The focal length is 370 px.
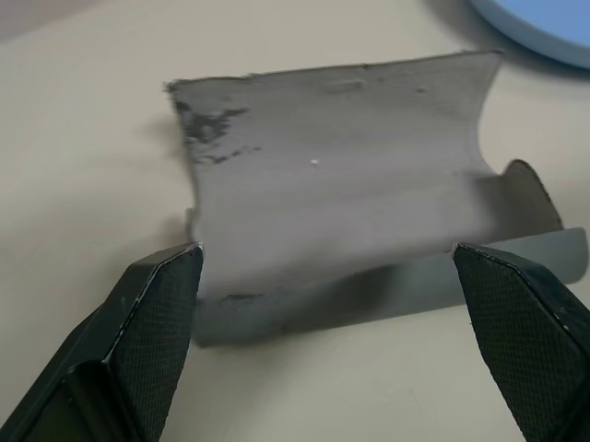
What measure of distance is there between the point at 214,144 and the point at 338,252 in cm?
7.4

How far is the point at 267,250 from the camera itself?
155 millimetres

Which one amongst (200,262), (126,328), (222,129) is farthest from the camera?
(222,129)

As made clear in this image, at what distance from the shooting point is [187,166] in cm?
17.3

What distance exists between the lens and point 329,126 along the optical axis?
0.170 meters

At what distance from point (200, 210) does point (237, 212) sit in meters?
0.016

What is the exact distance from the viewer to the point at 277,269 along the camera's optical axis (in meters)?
0.150

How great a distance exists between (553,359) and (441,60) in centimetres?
13.5

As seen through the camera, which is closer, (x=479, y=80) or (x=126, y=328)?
(x=126, y=328)

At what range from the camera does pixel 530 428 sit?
6.8cm

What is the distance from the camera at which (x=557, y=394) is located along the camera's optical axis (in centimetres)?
6.1

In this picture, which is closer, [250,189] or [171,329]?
[171,329]

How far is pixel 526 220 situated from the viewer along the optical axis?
0.156 meters

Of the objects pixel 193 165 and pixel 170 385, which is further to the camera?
pixel 193 165

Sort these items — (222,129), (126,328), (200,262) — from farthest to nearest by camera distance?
(222,129) → (200,262) → (126,328)

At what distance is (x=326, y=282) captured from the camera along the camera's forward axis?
0.113 meters

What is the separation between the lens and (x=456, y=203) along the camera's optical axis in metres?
0.168

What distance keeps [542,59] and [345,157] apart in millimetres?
144

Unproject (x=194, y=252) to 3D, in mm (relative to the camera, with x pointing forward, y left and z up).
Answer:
(97, 27, -8)

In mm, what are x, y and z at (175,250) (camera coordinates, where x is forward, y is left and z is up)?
(92, 30, -7)

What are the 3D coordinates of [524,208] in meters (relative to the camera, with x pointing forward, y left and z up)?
(0.159, -0.100, 0.006)

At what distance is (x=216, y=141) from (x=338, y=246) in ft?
0.237

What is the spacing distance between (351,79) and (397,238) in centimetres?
7.2
